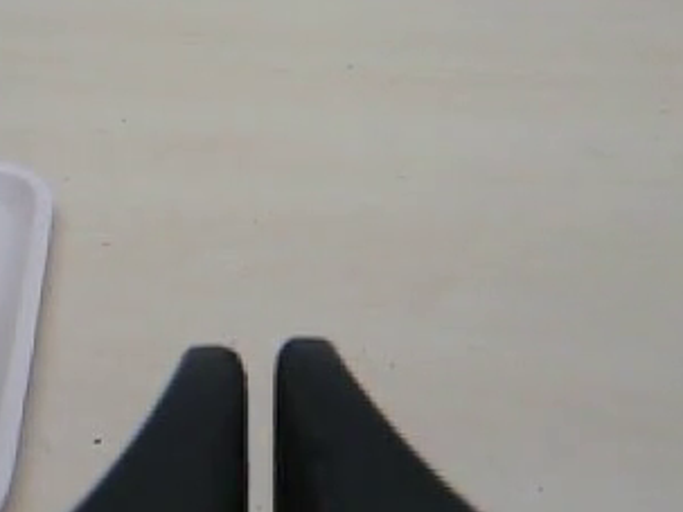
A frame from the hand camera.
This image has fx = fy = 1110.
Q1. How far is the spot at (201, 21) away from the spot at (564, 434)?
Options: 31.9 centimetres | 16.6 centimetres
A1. 31.9 centimetres

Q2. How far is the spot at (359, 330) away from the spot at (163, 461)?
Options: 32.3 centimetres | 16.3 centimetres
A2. 32.3 centimetres

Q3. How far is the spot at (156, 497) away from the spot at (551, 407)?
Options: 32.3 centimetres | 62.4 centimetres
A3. 32.3 centimetres

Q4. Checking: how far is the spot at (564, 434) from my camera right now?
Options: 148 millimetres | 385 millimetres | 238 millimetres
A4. 385 millimetres

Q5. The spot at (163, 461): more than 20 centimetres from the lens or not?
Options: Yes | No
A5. No

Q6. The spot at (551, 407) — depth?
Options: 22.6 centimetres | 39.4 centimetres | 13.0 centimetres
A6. 39.4 centimetres

